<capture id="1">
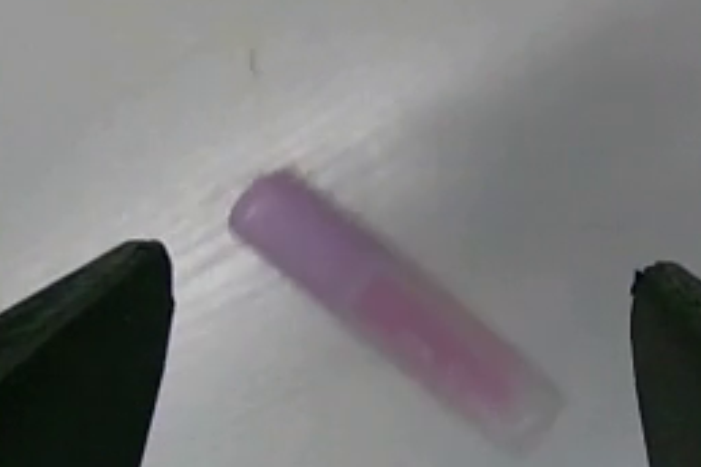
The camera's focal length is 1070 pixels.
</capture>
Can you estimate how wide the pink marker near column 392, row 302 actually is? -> roughly 29 mm
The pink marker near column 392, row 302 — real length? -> roughly 120 mm
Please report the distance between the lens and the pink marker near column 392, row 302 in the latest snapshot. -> roughly 326 mm
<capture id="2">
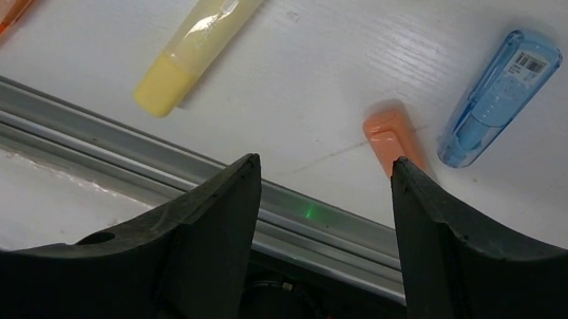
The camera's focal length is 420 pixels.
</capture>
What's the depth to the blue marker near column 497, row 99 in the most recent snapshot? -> roughly 202 mm
